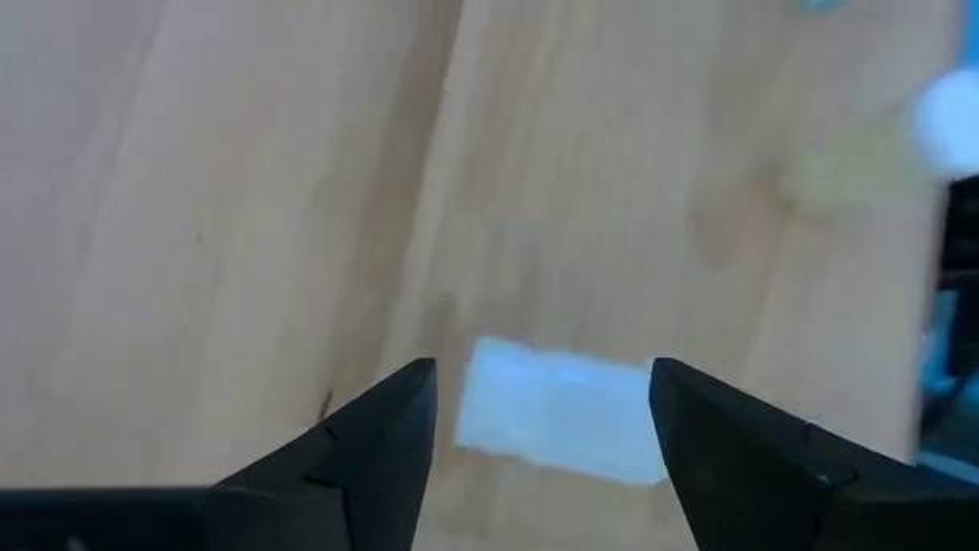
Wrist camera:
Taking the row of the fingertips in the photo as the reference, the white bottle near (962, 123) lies above it.
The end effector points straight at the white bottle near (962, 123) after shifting 10.9 centimetres right and 5.1 centimetres up.
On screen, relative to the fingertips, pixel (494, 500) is lower.
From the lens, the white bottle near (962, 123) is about 13.2 centimetres away.
